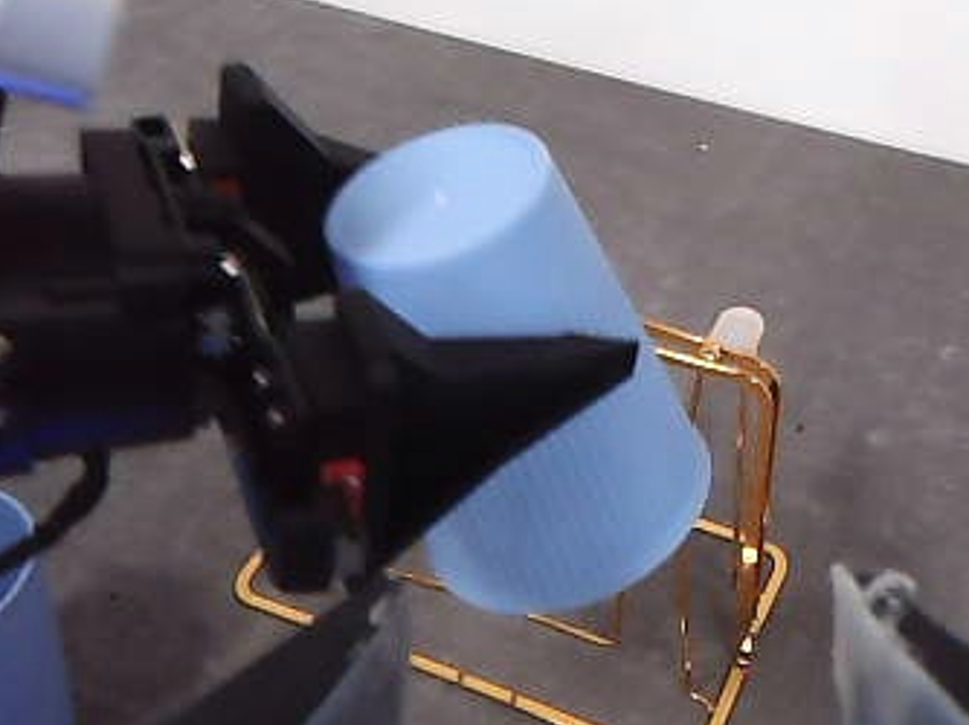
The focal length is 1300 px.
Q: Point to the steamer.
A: Steamer not visible
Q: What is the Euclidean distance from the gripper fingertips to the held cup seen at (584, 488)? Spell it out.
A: Twenty-two centimetres
